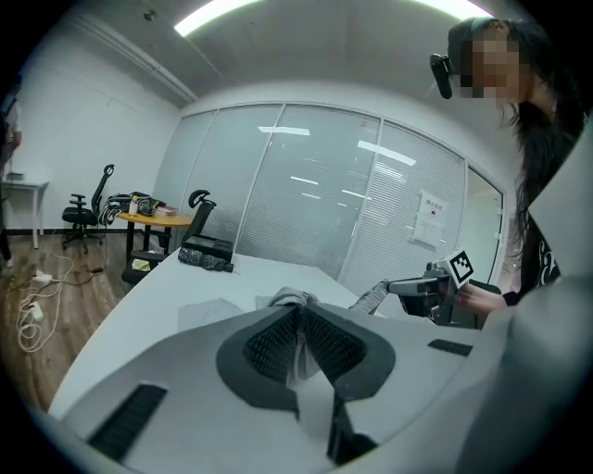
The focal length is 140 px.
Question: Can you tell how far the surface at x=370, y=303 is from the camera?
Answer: About 0.239 m.

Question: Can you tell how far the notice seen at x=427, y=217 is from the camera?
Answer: About 1.024 m.

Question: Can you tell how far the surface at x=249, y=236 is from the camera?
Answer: About 1.390 m.

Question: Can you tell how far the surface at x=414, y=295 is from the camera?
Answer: About 0.222 m.

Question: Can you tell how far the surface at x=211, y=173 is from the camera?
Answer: About 1.480 m.

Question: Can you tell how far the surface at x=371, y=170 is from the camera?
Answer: About 1.131 m.

